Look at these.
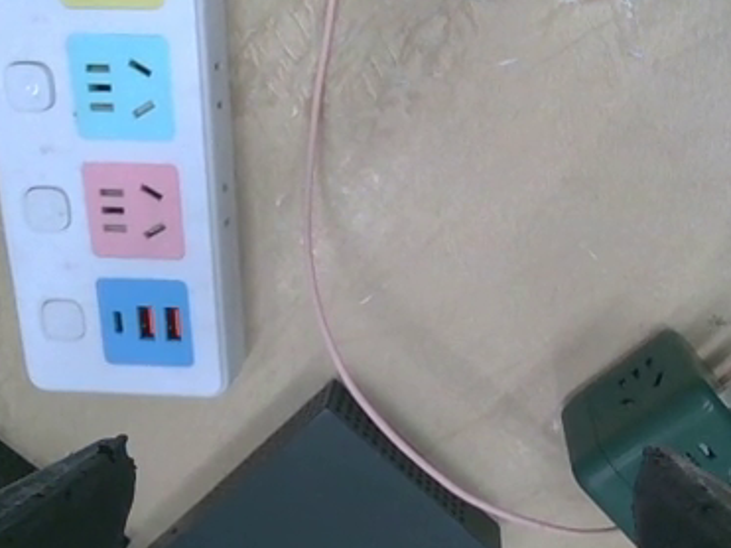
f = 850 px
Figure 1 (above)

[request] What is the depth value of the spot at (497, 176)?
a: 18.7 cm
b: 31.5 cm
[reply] b: 31.5 cm
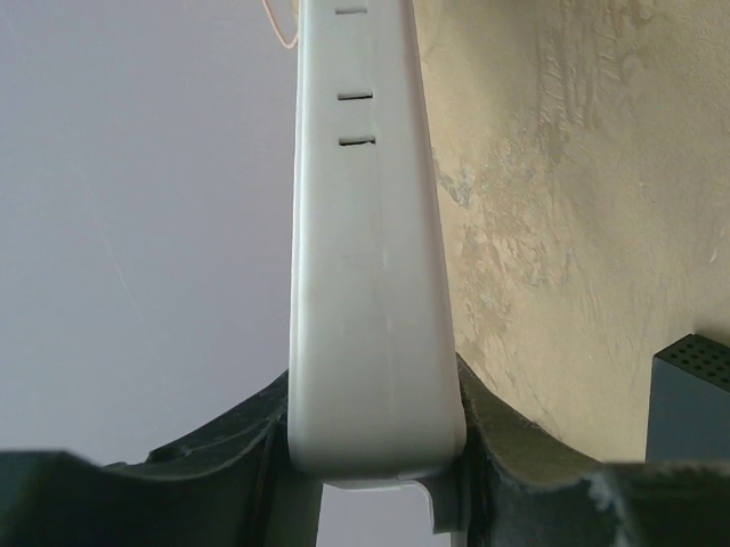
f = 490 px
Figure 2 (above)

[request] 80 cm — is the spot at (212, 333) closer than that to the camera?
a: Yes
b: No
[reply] a: Yes
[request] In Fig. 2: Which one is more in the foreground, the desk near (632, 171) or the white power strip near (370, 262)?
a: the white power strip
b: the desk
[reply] a: the white power strip
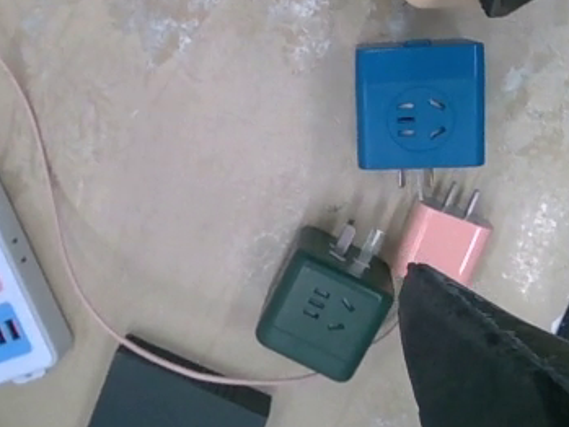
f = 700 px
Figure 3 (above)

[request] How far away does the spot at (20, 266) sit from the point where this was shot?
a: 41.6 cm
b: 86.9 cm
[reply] a: 41.6 cm
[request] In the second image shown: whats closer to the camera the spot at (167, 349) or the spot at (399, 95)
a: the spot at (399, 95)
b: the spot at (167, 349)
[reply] a: the spot at (399, 95)
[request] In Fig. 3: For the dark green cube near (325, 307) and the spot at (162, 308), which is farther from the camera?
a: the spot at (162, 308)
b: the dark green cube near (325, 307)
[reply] a: the spot at (162, 308)
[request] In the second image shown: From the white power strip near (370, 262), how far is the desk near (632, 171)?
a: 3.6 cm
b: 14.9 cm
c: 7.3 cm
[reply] b: 14.9 cm
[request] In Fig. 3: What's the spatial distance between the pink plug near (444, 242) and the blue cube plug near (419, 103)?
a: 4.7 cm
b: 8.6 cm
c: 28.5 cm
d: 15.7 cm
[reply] b: 8.6 cm
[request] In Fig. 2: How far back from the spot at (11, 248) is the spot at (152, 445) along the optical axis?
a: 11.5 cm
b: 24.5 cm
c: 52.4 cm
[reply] a: 11.5 cm
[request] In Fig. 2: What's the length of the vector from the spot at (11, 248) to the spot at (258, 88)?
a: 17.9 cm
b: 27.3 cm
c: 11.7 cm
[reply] b: 27.3 cm
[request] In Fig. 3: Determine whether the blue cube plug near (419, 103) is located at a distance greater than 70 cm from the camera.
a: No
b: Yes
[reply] a: No
